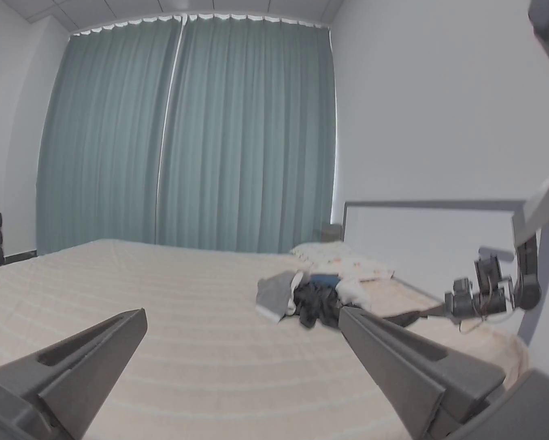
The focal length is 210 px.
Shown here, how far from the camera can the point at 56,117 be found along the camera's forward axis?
1445 mm

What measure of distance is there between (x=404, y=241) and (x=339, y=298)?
0.539 meters

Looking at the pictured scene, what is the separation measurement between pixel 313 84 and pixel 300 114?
0.388 metres

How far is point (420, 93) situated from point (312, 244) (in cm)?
123.4

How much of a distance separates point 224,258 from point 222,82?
5.545 ft

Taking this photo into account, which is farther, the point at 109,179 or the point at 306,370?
the point at 109,179

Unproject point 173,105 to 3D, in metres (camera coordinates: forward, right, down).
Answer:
(1.732, -0.957, -1.124)

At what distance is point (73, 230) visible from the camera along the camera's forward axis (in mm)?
1633

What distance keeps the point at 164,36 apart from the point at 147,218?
2.035m

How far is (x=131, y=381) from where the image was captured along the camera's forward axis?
30.8 centimetres

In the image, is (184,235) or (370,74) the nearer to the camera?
(370,74)

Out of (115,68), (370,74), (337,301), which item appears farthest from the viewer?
(115,68)

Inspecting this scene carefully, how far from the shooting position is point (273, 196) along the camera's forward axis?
6.551 feet

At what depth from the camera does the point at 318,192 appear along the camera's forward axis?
82.14 inches

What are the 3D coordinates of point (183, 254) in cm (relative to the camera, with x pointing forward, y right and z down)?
(135.2, -61.9, 24.3)

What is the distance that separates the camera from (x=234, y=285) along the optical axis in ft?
3.123

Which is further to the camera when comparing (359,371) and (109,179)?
(109,179)

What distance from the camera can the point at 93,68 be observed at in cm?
148.2

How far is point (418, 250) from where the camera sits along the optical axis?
969 millimetres

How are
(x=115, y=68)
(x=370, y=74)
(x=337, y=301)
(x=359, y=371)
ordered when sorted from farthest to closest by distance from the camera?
(x=115, y=68), (x=370, y=74), (x=337, y=301), (x=359, y=371)

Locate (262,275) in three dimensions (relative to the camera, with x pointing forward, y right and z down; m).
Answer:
(1.128, -0.063, 0.301)

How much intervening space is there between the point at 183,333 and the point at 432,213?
1.132 m

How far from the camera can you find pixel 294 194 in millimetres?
2039
